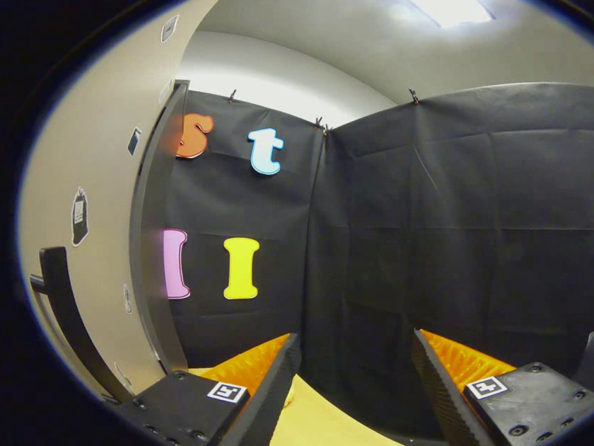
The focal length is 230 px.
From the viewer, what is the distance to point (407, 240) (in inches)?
26.90

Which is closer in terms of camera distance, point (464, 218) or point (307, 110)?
point (464, 218)

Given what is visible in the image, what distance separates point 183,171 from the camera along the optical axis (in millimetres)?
815

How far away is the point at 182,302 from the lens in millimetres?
780

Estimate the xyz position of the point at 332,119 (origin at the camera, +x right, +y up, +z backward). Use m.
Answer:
(0.172, 0.696, -1.208)

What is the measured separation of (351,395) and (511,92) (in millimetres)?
1604

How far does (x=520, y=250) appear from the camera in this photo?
0.39 meters

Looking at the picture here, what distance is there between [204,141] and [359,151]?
0.67 m

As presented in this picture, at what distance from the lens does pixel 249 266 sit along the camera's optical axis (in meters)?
0.93

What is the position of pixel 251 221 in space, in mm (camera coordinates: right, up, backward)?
(-193, 6, -943)

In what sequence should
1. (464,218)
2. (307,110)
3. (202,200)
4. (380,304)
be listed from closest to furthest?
(464,218) → (380,304) → (202,200) → (307,110)

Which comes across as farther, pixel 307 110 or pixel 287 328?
pixel 307 110

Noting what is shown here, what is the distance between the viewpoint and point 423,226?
25.51 inches

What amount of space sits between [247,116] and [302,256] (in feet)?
2.58

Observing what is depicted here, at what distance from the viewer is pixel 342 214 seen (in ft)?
3.08

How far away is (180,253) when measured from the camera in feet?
2.63

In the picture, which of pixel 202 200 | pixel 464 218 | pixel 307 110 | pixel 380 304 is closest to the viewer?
pixel 464 218

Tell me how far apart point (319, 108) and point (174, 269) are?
1197 millimetres

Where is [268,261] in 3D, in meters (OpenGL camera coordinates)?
(-0.128, -0.185, -0.965)

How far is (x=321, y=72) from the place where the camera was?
1.23 meters

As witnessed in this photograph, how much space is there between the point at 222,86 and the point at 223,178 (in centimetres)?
57.6

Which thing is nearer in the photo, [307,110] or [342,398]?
[342,398]

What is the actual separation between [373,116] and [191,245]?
986 millimetres
